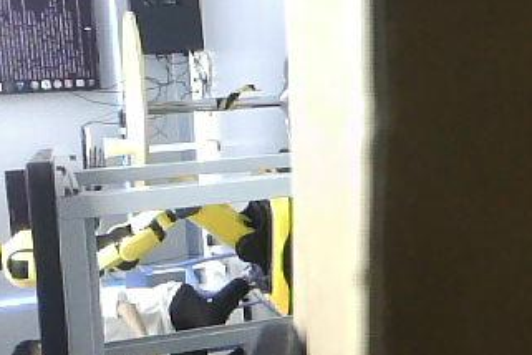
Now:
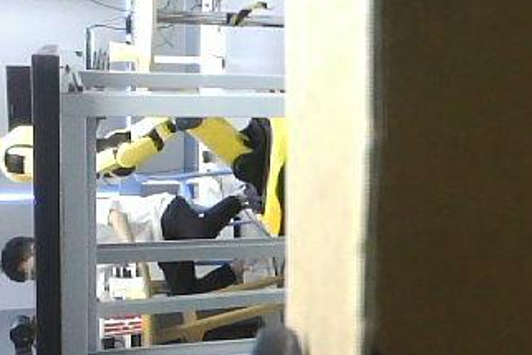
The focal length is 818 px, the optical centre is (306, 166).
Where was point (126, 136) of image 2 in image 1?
[127, 230]
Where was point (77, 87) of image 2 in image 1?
[73, 189]
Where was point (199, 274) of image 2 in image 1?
out of view
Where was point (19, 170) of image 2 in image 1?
[22, 275]
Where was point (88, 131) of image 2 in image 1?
[87, 232]
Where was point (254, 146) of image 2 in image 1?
[256, 226]
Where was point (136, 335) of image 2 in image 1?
out of view
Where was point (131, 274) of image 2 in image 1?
out of view
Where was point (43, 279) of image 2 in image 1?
out of view
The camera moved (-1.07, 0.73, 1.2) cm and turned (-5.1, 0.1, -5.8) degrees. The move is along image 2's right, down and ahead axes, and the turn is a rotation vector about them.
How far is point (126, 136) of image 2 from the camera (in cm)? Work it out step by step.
Same point in image 1: (127, 230)
Lens distortion: small
Corrected for the turn = (127, 230) rotated by (5.1, -0.1, 5.8) degrees = (124, 139)
Parallax in y = 139 − 136 = 3 px, too small to triangulate
Depth by eye ≈ 277.0 cm
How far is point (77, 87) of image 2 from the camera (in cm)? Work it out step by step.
Same point in image 1: (73, 189)
Lens distortion: small
Corrected for the turn = (73, 189) rotated by (5.1, -0.1, 5.8) degrees = (73, 92)
Parallax in y = 92 − 87 = 5 px, too small to triangulate
Depth by eye ≈ 151.1 cm
